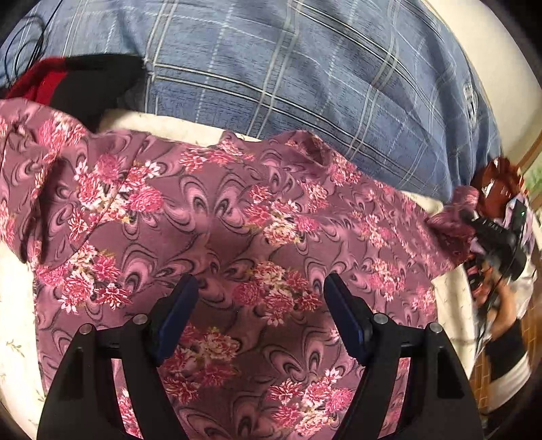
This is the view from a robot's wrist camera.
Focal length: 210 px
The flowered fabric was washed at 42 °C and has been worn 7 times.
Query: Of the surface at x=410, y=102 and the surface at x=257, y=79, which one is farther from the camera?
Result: the surface at x=410, y=102
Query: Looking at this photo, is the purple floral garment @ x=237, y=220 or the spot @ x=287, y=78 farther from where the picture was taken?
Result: the spot @ x=287, y=78
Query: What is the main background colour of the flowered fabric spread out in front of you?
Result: Dusky purple or maroon
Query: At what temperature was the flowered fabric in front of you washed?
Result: The flowered fabric was washed at 42 °C.
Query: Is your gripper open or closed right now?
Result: Open
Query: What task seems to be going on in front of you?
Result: A flowered garment seems to be getting spread out or folded.
